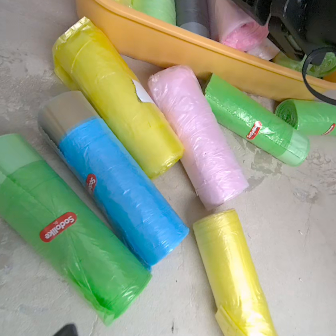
the spot at pixel (29, 243) depth from viewpoint	20.4 cm.
measured depth of the big green roll seen at (55, 223)	19.8 cm.
distance to the storage box seen at (172, 47) minus distance to the blue roll seen at (122, 193)	5.2 cm.
nearest pick (the spot at pixel (34, 61), the pale yellow roll seen at (238, 294))	The pale yellow roll seen at (238, 294).
real distance the spot at pixel (327, 264) to the blue roll seen at (122, 193)	26.4 cm.
the storage box seen at (172, 47) to the pale yellow roll seen at (238, 294) dist	22.5 cm.
